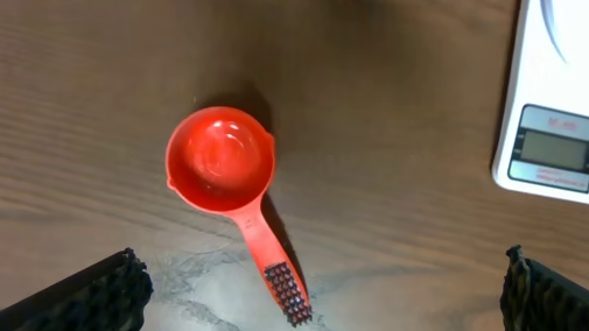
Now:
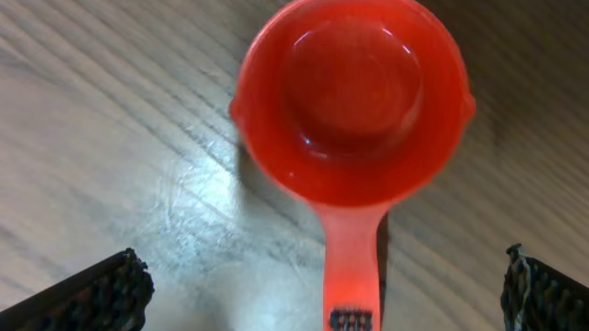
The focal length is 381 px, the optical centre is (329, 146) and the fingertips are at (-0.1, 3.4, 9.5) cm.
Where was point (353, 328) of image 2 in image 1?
[281, 276]
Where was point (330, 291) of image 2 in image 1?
[258, 259]
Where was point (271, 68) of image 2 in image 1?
[181, 156]
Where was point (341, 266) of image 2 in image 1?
[257, 243]
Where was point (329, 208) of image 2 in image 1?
[233, 211]
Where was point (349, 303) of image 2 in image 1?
[270, 262]
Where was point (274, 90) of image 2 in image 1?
[188, 171]
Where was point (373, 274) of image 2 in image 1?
[272, 236]
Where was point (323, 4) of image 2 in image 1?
[196, 120]
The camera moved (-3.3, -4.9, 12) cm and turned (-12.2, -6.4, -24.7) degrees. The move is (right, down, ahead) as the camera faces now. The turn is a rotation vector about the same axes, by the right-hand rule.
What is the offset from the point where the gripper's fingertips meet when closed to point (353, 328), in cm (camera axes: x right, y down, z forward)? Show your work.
Same point in image 1: (281, 276)
Lens distortion: small
Corrected for the turn = (281, 276) rotated by (12.2, 6.4, 24.7) degrees = (293, 171)
Parallax in y = 171 − 328 = -157 px
Pixels from centre = 171 − 146 = 25 px
Depth = (focal length × move down − pixels from centre × move ahead) ÷ parallax = (381 × (-4.9) − 25 × 12) ÷ (-157) = (-1866.9 − 300) ÷ (-157) = -2166.9 ÷ (-157) = 13.8 cm
Right of the camera = (x − centre x) × depth ÷ focal length = (353 − 329) × 13.8 ÷ 381 = 0.9 cm
Down from the camera = (y − centre y) × depth ÷ focal length = (328 − 146) × 13.8 ÷ 381 = 6.6 cm
Offset = (right, down, depth) − fingertips = (0.9, 6.6, 13.8) − (-0.1, 3.4, 9.5) = (1.0, 3.2, 4.3) cm
Would closing now pinch that exact spot? no
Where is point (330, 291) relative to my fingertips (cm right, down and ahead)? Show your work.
Same point in image 1: (258, 259)
Lens distortion: small
Corrected for the turn = (258, 259) rotated by (12.2, 6.4, 24.7) degrees = (280, 147)
Parallax in y = 147 − 291 = -144 px
Pixels from centre = 147 − 146 = 1 px
Depth = (focal length × move down − pixels from centre × move ahead) ÷ parallax = (381 × (-4.9) − 1 × 12) ÷ (-144) = (-1866.9 − 12) ÷ (-144) = -1878.9 ÷ (-144) = 13.0 cm
Right of the camera = (x − centre x) × depth ÷ focal length = (330 − 329) × 13.0 ÷ 381 = 0.0 cm
Down from the camera = (y − centre y) × depth ÷ focal length = (291 − 146) × 13.0 ÷ 381 = 4.9 cm
Offset = (right, down, depth) − fingertips = (0.0, 4.9, 13.0) − (-0.1, 3.4, 9.5) = (0.1, 1.5, 3.5) cm
Would closing now pinch that exact spot? no
